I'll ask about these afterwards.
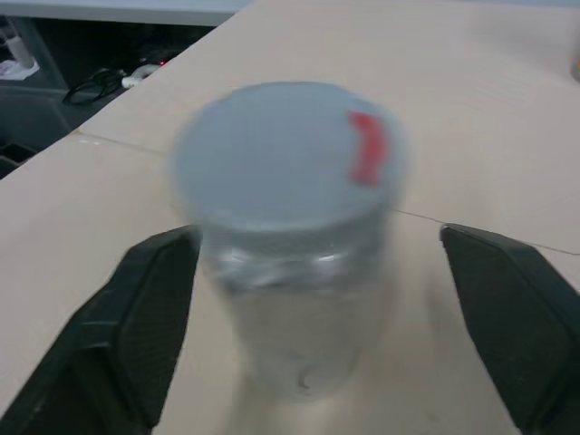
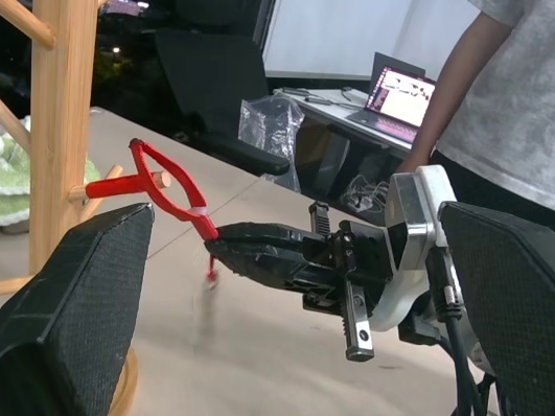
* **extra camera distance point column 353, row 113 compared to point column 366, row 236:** 144cm
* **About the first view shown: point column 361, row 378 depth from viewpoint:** 14cm
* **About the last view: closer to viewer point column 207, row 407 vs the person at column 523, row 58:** Point column 207, row 407
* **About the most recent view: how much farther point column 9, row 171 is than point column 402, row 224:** 20cm
